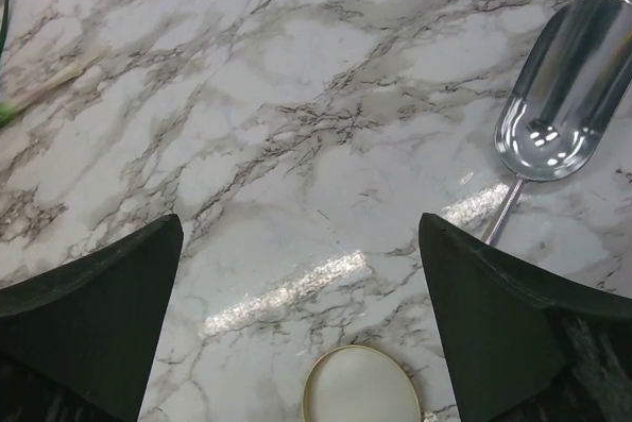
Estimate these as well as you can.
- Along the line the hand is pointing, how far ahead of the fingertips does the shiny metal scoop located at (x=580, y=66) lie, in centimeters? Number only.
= 12.8
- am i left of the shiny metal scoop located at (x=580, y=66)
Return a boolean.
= true
